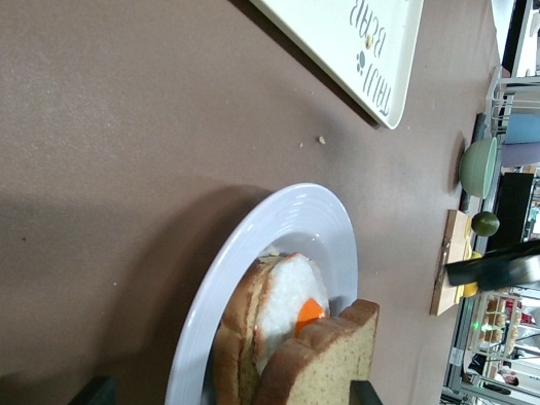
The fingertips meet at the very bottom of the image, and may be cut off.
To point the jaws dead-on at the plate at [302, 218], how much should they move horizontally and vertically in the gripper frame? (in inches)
right: 1.5, then up: 2.9

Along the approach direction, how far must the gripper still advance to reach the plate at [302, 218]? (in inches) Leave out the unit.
3.7

